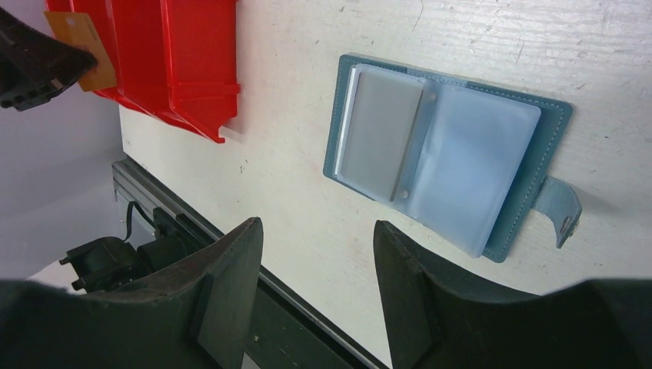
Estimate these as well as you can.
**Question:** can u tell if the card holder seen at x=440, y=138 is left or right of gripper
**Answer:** From the hand's current position, the card holder is to the right.

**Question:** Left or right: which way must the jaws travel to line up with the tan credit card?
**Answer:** The side of the gripper that the tan credit card is on is the left.

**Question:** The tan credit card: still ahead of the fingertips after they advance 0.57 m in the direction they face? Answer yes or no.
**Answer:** no

